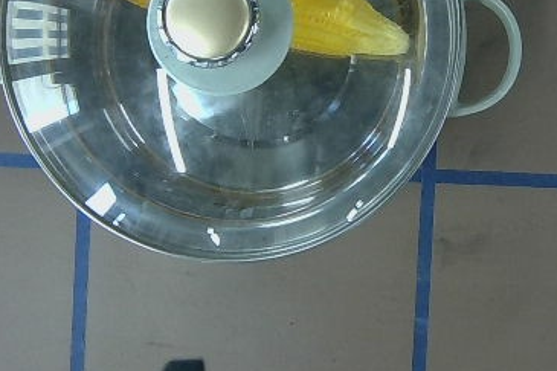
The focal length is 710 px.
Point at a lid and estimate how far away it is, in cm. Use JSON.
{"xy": [229, 16], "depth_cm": 30.8}
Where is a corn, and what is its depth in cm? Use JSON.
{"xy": [334, 23], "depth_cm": 41.5}
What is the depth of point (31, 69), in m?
0.39
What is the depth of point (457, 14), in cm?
37.3
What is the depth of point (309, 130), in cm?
46.1
